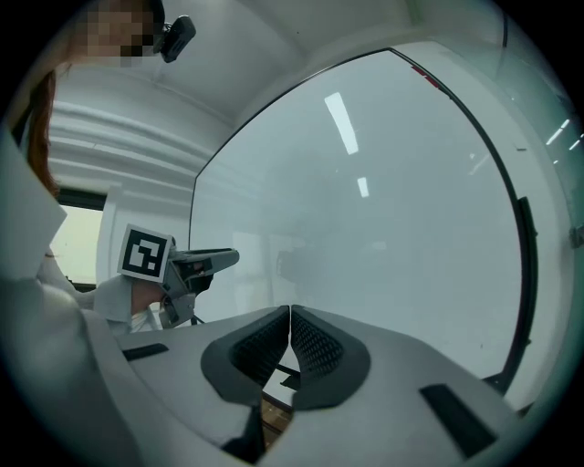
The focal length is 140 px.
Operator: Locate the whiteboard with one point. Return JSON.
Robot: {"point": [391, 211]}
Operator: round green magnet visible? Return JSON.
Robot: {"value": false}
